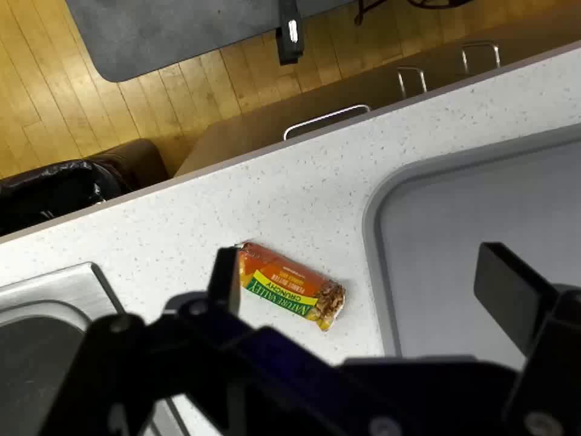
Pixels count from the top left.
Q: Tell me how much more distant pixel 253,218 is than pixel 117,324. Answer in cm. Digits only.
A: 31.1
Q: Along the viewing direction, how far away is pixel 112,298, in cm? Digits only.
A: 43.1
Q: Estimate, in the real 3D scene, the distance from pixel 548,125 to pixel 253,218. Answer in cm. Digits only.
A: 28.3
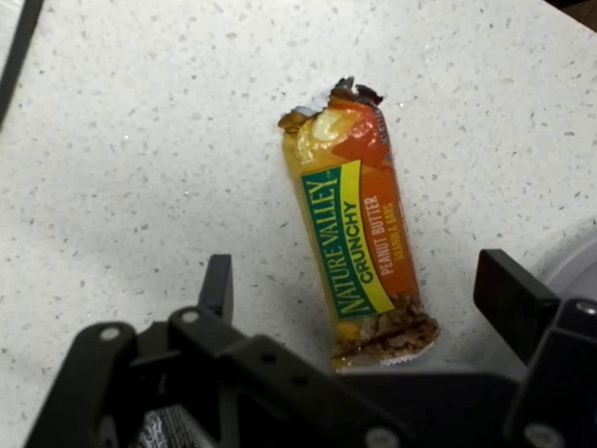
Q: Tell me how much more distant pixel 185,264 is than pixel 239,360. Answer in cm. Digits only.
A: 12.4
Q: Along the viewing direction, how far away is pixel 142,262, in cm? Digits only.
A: 21.1
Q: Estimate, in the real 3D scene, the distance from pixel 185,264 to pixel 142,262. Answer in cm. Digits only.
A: 2.0
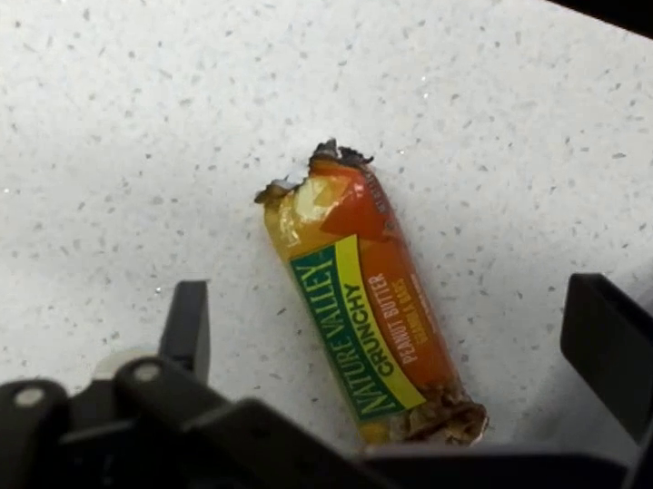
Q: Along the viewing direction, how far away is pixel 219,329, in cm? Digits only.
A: 25.3
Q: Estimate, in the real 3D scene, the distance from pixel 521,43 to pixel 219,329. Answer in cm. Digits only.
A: 15.0
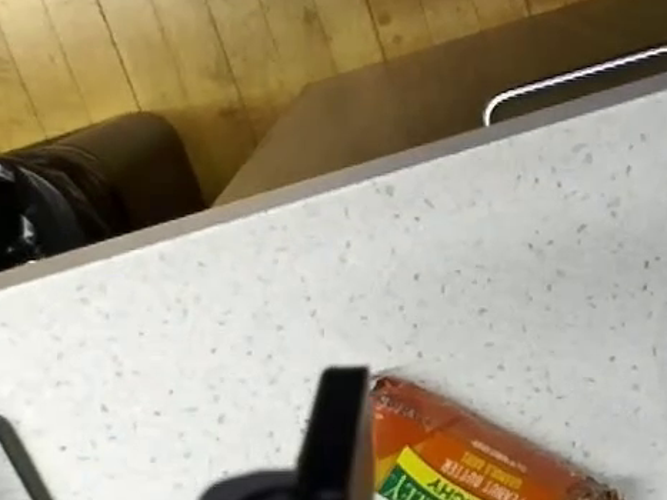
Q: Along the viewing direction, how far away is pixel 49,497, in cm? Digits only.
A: 42.5
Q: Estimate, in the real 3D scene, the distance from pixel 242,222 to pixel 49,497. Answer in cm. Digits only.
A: 13.9
